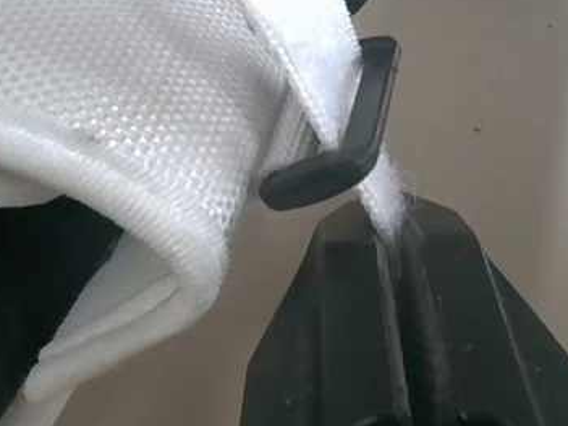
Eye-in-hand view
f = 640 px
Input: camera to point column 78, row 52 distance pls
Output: 3.0 in
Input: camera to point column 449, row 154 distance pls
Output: 7.6 in
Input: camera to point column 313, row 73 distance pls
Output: 3.0 in
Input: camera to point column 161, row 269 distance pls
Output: 3.1 in
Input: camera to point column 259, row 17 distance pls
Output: 2.9 in
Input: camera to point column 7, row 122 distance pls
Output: 2.7 in
